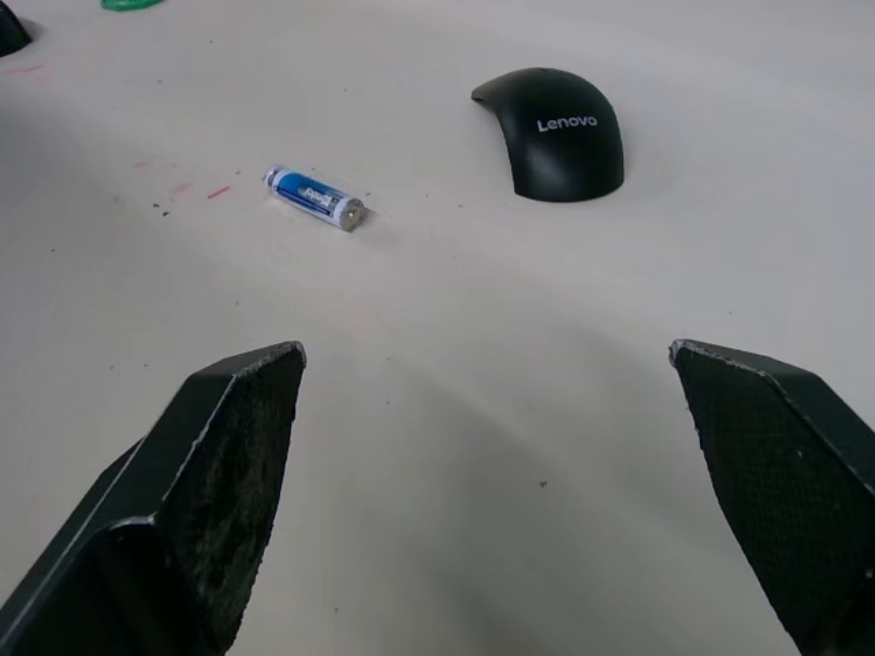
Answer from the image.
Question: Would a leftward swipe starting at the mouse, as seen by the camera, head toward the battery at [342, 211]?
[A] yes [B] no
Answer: [A] yes

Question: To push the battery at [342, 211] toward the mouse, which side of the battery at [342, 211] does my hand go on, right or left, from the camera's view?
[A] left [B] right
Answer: [A] left

